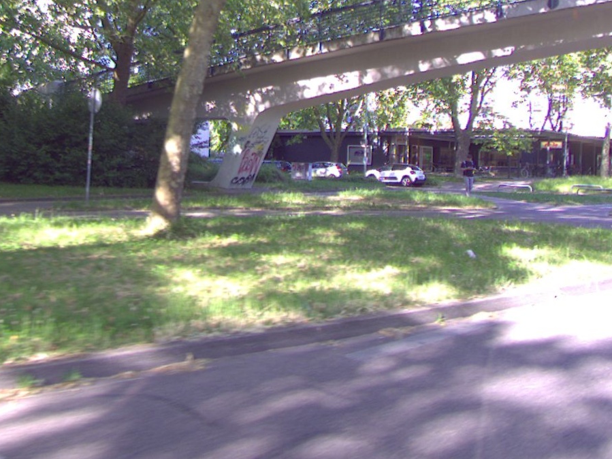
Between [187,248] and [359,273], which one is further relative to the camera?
[187,248]

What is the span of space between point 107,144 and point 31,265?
47.0ft

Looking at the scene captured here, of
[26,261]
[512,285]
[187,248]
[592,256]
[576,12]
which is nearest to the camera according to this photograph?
[26,261]

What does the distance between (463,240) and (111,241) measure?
20.1 ft

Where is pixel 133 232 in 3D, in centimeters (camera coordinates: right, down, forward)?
(-277, 7, 1068)

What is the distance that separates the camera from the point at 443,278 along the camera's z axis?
8.35 meters

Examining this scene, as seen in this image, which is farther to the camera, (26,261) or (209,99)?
(209,99)

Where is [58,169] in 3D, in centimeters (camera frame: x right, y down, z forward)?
(-791, -181, 2070)

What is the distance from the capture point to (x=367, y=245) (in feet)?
36.4

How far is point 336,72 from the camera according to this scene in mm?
22740

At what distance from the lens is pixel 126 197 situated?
17.1 metres

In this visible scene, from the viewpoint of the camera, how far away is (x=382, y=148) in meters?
62.0

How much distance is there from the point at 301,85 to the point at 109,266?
649 inches

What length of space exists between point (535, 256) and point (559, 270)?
3.20 ft

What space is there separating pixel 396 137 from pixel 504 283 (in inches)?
2141

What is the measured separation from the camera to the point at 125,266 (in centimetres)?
808

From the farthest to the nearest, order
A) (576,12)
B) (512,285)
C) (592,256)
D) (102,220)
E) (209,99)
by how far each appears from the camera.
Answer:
(209,99) → (576,12) → (102,220) → (592,256) → (512,285)

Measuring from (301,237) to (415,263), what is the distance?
2532 mm

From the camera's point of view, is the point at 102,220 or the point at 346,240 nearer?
the point at 346,240

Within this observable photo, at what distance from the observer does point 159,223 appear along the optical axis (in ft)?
36.3

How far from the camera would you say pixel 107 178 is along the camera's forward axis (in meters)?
21.9

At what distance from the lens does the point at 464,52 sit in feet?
71.1

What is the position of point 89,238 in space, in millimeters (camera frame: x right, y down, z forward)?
(-3272, 150, 9934)
